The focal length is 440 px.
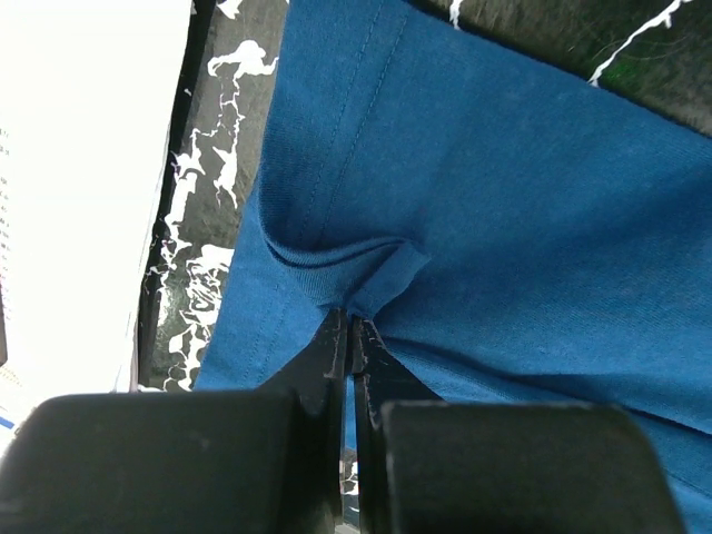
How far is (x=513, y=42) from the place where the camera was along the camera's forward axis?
109mm

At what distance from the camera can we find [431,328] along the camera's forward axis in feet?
0.488

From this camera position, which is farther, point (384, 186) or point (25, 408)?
point (25, 408)

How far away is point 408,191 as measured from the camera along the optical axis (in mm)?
131

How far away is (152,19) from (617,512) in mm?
152

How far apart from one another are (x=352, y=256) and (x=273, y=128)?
46mm

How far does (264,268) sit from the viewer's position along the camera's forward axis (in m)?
0.163

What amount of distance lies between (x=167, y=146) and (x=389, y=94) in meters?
0.080

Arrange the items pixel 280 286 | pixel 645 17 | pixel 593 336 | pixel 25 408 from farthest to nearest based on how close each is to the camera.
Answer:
1. pixel 25 408
2. pixel 280 286
3. pixel 593 336
4. pixel 645 17

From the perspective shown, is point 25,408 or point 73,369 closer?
point 73,369

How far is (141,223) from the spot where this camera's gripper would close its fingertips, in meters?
0.094

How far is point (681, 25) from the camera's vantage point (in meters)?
0.098

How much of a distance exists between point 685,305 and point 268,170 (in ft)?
0.416

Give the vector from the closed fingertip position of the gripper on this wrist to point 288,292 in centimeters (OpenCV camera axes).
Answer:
(-2.4, -1.1, 1.4)

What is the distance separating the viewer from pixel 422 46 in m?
0.112

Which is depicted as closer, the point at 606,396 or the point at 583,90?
the point at 583,90

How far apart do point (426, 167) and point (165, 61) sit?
8.6 centimetres

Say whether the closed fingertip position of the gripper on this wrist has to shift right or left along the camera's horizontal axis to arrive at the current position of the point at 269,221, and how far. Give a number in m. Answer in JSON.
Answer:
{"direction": "left", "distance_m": 0.026}

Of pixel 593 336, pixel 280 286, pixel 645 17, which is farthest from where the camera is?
pixel 280 286

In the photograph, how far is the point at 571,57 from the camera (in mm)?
107

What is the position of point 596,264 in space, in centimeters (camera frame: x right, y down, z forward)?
(6.9, -0.2, 12.5)

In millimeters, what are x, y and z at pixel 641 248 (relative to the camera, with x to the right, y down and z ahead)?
(78, -6, 119)

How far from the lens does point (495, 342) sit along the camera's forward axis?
0.143 meters

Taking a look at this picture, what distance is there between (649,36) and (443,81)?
0.158ft

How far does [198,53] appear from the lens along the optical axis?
0.133 metres

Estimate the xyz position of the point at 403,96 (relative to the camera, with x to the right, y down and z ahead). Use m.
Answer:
(0.013, -0.048, 0.119)

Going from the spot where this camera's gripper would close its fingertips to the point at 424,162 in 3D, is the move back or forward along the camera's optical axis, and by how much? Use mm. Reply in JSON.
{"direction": "back", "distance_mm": 23}
